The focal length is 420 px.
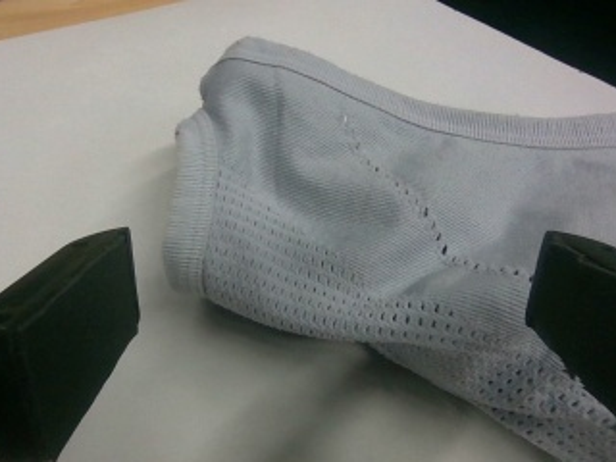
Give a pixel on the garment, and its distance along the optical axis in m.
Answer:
[385, 222], 0.151 m

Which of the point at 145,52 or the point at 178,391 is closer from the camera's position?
the point at 178,391

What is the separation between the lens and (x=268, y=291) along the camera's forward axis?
0.130m

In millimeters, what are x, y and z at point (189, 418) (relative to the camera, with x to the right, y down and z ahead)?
(-39, 61, 134)

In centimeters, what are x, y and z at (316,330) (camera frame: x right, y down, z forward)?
(0.2, 2.9, 12.5)

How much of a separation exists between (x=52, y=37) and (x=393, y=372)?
28.1 centimetres

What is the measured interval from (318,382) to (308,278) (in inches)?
1.71

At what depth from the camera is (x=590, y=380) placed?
0.255 feet

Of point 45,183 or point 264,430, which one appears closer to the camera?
point 264,430

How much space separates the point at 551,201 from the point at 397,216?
8.8 centimetres

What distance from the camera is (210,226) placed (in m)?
0.136

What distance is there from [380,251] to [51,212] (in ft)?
0.455

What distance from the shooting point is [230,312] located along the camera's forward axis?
160 mm

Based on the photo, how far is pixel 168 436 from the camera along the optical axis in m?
0.130

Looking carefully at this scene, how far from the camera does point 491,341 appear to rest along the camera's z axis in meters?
0.118

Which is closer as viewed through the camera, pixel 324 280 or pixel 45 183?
pixel 324 280

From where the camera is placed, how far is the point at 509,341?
0.117 m

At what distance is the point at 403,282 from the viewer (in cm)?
14.3
